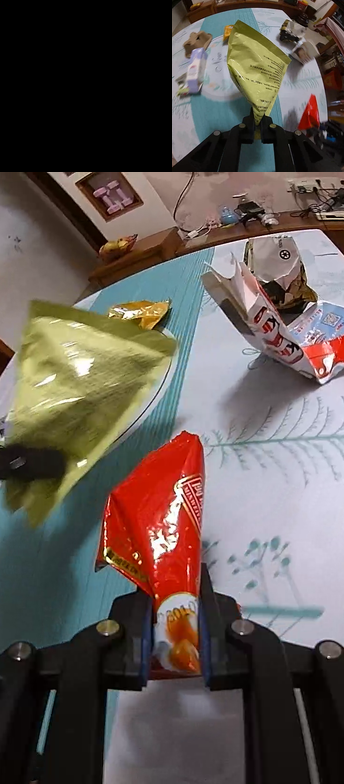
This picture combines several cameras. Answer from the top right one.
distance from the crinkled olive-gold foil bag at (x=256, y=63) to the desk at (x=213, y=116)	15 cm
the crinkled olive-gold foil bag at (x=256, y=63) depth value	9 cm
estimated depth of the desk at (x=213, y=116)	16 cm
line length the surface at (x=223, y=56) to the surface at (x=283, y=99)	18 cm
